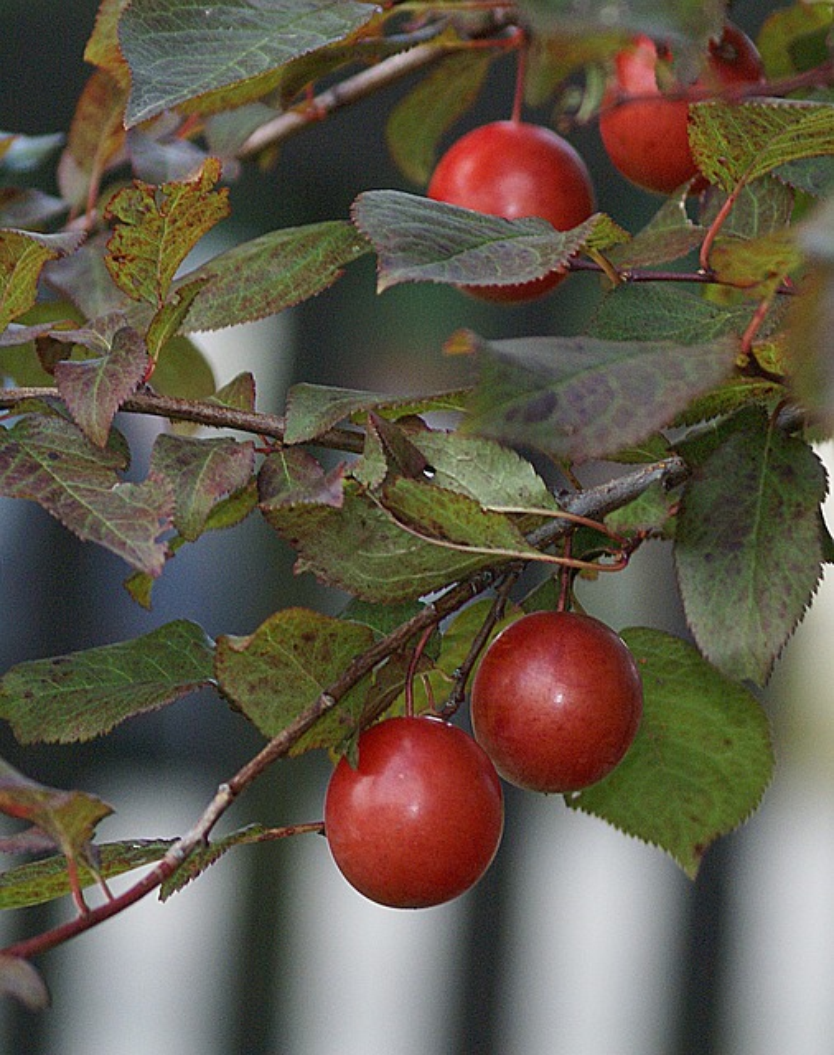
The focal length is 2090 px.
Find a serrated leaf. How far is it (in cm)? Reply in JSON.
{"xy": [750, 546], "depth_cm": 27.1}
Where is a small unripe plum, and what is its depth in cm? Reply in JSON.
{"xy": [414, 813], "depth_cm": 28.1}
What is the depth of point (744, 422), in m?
0.285
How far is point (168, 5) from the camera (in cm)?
29.9
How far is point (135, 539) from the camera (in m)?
0.270
